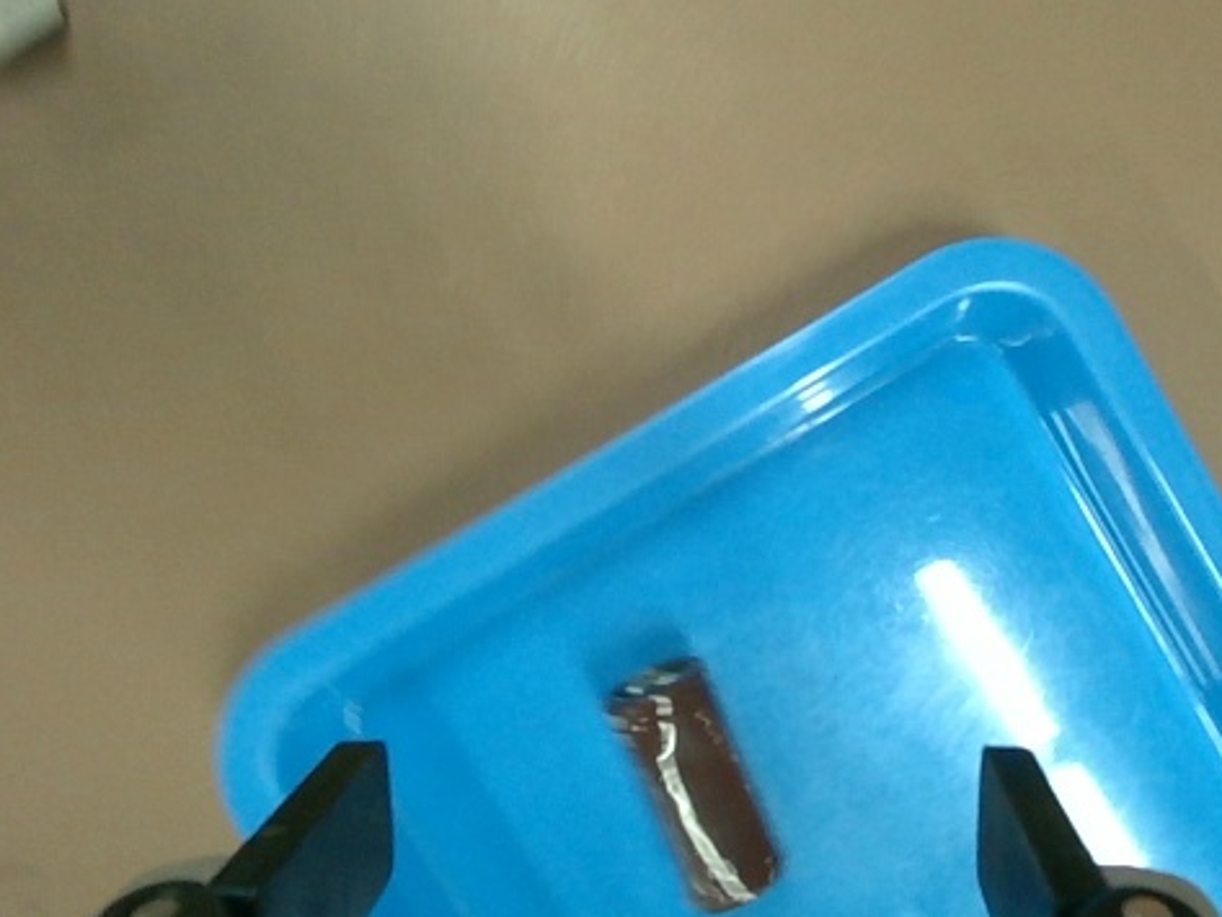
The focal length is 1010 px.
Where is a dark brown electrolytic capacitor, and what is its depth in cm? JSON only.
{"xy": [691, 789], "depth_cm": 26.9}
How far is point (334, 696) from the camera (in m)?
0.26
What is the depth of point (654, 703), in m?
0.27
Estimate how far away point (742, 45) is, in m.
0.29
